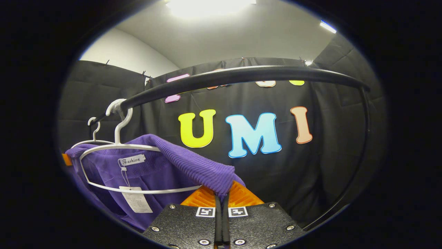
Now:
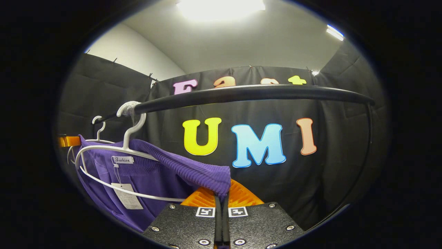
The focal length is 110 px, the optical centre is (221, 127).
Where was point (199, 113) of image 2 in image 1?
[194, 106]
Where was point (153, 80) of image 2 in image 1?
[147, 77]
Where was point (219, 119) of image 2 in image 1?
[214, 111]
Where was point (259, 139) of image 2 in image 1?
[254, 128]
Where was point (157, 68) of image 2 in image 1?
[151, 66]
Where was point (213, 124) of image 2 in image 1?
[207, 116]
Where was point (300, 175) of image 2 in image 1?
[297, 164]
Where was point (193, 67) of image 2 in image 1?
[186, 63]
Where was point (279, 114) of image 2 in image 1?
[272, 104]
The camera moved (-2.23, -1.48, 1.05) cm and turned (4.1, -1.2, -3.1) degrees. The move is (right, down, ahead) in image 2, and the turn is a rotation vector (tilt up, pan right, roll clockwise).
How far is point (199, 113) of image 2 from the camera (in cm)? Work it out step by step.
Match in image 1: (194, 106)
Lens distortion: small
Corrected for the turn = (194, 106) rotated by (-4.1, 1.2, 3.1) degrees = (198, 113)
Disparity in x = 198 - 199 = -1 px, too small to triangulate
Estimated depth ≈ 86.5 cm
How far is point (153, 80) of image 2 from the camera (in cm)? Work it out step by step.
Match in image 1: (147, 77)
Lens distortion: too large to triangulate
Estimated depth ≈ 120.4 cm
